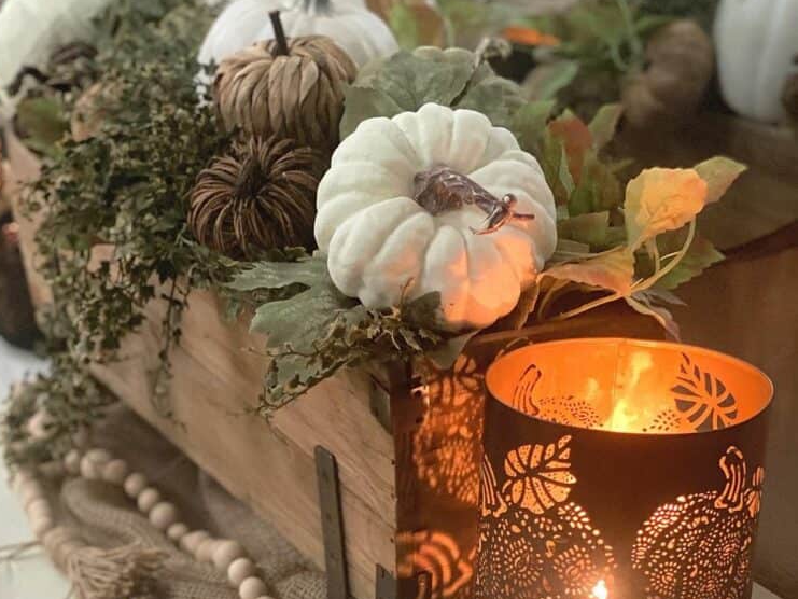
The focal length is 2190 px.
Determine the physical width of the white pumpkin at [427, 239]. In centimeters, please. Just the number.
12.0
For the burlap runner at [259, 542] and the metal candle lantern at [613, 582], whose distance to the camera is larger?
burlap runner
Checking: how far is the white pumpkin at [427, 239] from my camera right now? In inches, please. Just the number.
42.7
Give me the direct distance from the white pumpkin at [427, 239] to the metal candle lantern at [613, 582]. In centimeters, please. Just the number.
19.3
